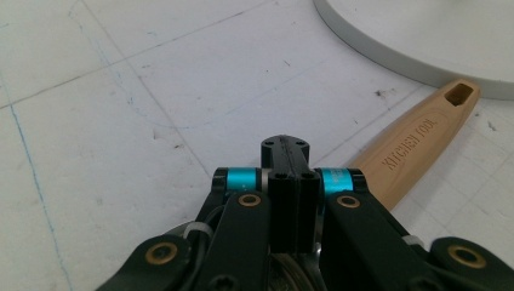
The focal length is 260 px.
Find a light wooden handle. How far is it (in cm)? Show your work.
Position in the image: (395, 160)
Edge pixels: (402, 116), (439, 154)
Size in pixels = √((439 − 402)² + (154 − 116)²) = 53 px
True size ≈ 2.3 cm
Depth = focal length × true size ÷ size in pixels = 260 × 2.3 ÷ 53 = 11.3 cm
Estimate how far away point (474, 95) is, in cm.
13.5
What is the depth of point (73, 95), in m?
0.149
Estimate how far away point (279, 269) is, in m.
0.081
